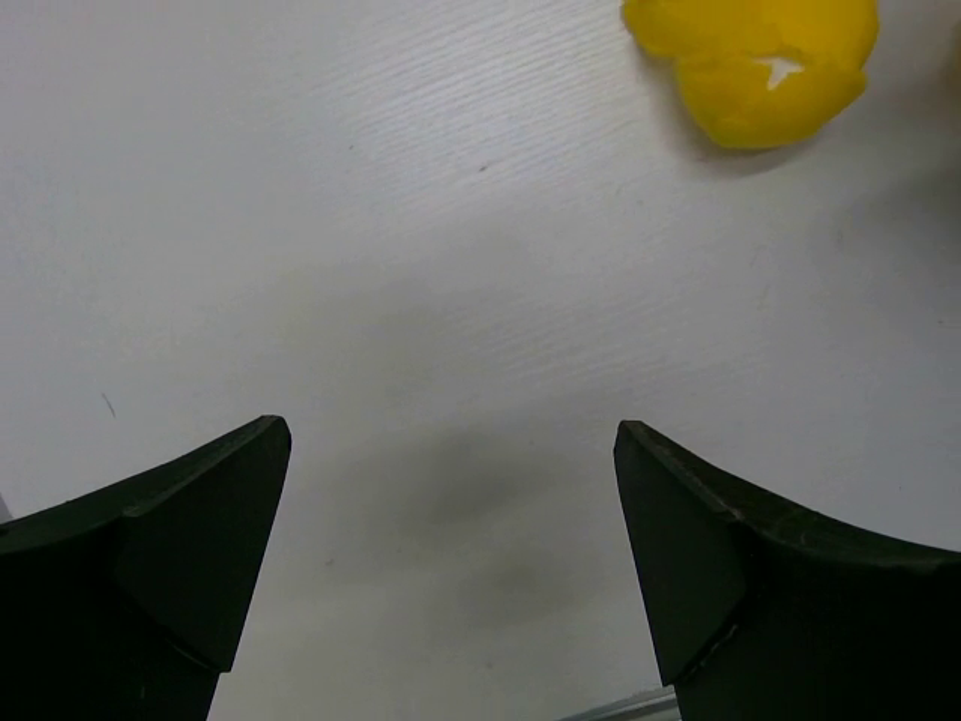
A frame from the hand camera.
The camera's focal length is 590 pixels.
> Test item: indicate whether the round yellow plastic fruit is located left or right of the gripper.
Right.
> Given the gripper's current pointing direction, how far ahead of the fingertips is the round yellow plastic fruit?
5.5 in.
